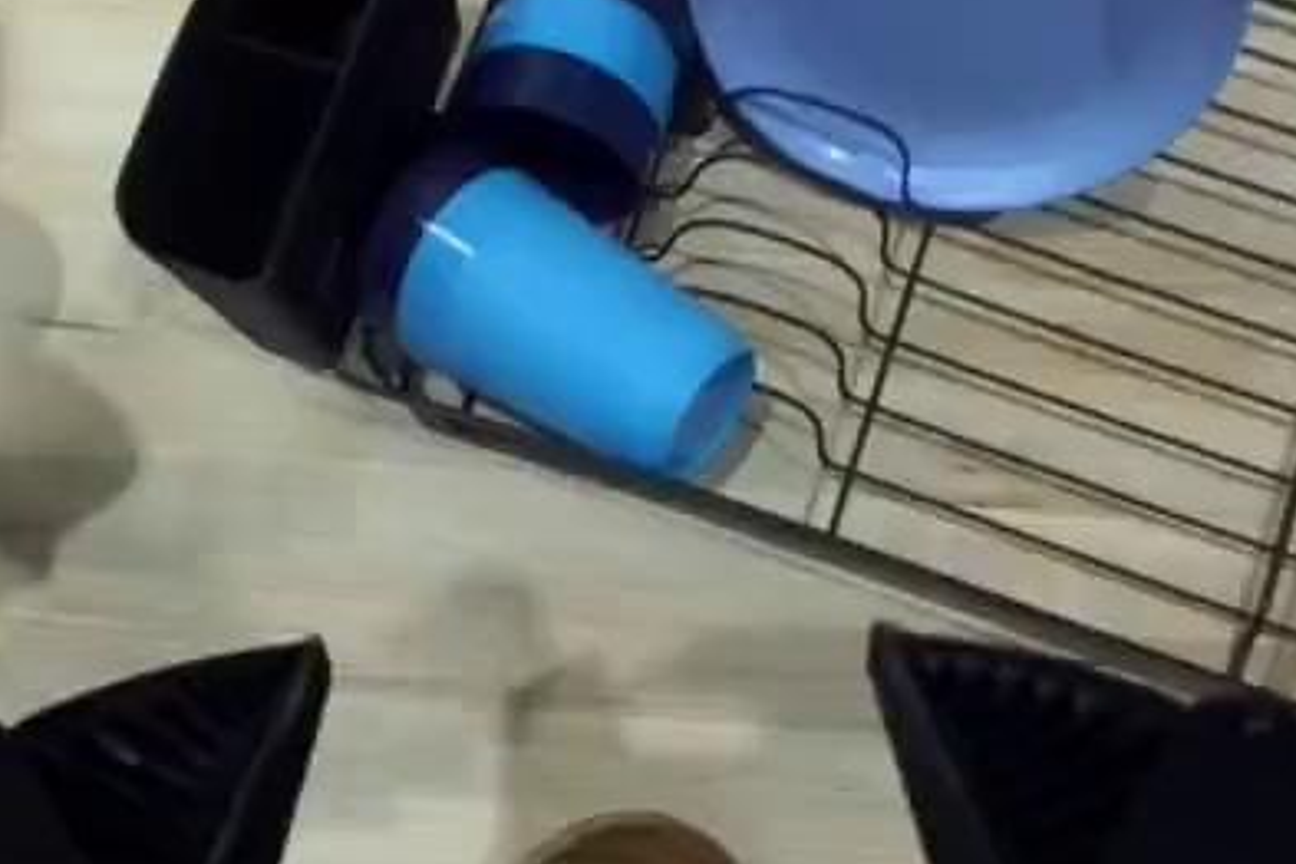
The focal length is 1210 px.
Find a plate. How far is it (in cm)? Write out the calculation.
Pixel: (967, 90)
Edges: (723, 93), (1211, 93)
Apparent size = 1211 - 723 = 488 px
Physical size ≈ 16.1 cm
Depth = focal length · physical size / apparent size = 1210 · 16.1 / 488 = 39.9 cm
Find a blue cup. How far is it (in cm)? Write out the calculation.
Pixel: (519, 301)
Edges: (387, 211), (727, 438)
Apparent size = √((727 - 387)² + (438 - 211)²) = 409 px
Physical size ≈ 13.1 cm
Depth = focal length · physical size / apparent size = 1210 · 13.1 / 409 = 38.8 cm
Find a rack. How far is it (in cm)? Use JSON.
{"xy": [1136, 413], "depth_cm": 47.1}
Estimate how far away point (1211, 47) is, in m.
0.372
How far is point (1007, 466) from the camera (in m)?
0.469
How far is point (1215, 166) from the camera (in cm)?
48.5
